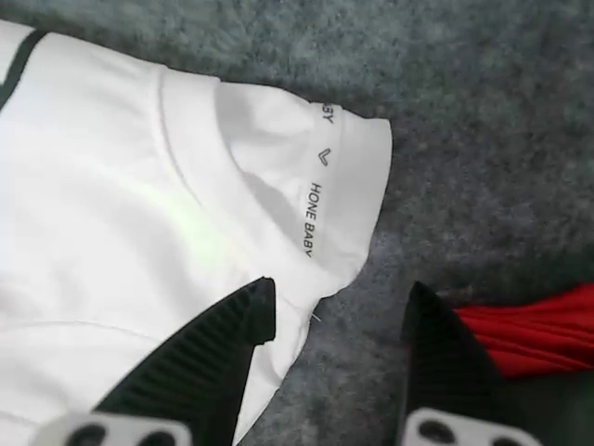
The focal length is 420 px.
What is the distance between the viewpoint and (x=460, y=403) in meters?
0.08

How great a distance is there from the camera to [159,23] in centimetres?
14.4

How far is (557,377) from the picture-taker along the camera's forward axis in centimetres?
14.2

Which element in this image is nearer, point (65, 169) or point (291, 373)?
point (65, 169)

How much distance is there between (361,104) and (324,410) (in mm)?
142

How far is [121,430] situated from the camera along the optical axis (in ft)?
0.24

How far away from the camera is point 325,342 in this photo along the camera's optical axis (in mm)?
188

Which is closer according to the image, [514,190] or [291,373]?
[514,190]

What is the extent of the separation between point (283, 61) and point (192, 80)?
0.108 feet

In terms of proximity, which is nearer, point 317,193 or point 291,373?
point 317,193

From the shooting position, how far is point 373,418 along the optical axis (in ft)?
0.67

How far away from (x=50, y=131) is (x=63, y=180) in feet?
0.06

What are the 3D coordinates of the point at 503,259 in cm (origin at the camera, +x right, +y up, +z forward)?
(8.3, -1.5, 17.5)

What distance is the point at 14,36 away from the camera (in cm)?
14.4

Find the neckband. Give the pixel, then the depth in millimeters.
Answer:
[316,195], 160 millimeters

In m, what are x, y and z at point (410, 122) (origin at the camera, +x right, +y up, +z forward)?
(0.039, 0.038, 0.156)

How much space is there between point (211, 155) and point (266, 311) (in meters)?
0.07

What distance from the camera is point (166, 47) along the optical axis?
0.15 metres
